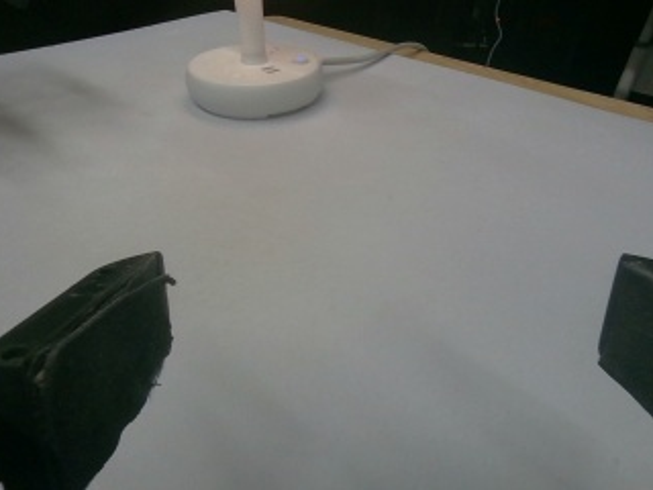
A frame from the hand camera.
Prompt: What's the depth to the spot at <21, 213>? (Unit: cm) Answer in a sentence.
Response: The estimated depth of the spot at <21, 213> from the camera is 26.1 cm.

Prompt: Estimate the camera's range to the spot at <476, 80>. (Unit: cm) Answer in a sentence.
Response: The spot at <476, 80> has a depth from the camera of 43.7 cm.

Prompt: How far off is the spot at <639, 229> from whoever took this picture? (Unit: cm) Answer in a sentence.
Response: In this image, the depth of the spot at <639, 229> is roughly 25.2 cm.

